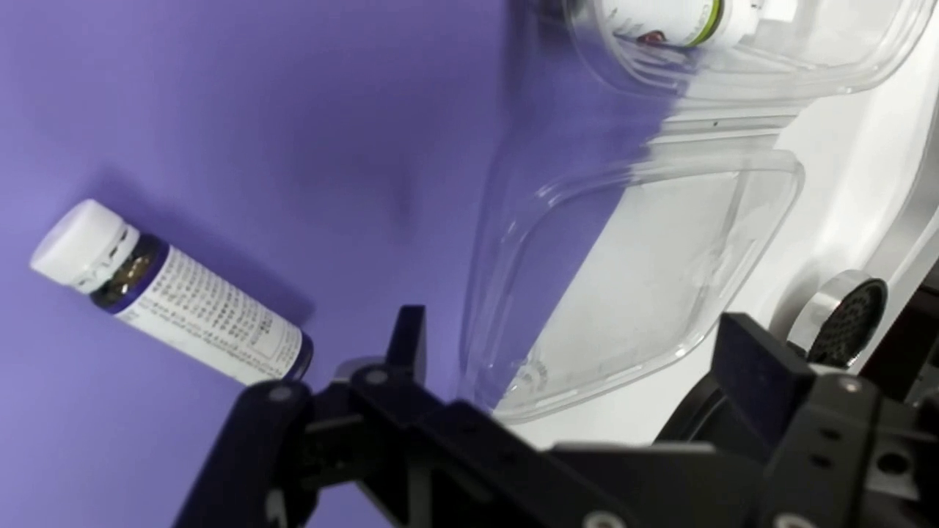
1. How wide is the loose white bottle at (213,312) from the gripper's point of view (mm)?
24 mm
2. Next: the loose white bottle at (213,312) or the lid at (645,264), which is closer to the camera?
the loose white bottle
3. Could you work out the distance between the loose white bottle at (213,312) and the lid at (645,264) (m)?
0.215 m
